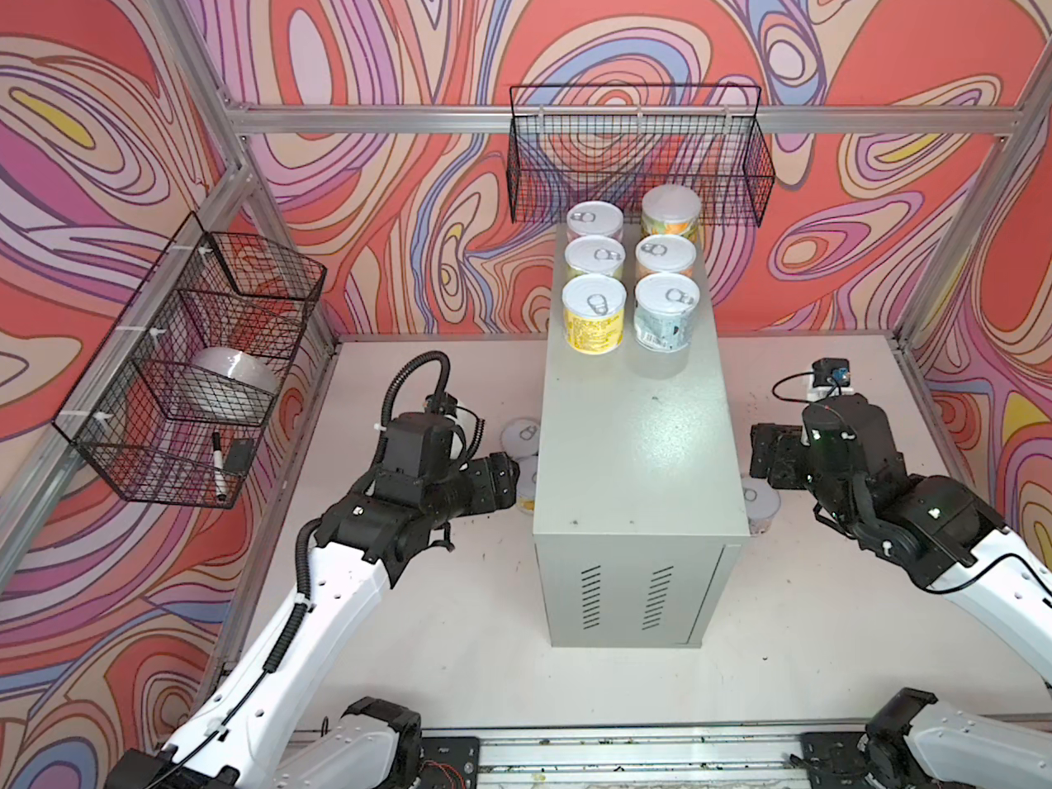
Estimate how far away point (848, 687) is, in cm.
81.8
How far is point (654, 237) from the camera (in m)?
0.782
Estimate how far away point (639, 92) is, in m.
0.926
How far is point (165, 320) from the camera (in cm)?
74.3
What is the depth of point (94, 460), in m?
0.632
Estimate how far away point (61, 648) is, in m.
0.634
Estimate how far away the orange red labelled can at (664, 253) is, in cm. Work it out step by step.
True size ~ 7.6 cm
Opposite edges: (634, 253), (694, 253)
Apparent size = 694 - 634 = 60 px
Focal length ~ 610 px
Distance = focal length * true size / apparent size = 610 * 7.6 / 60 = 77.3 cm
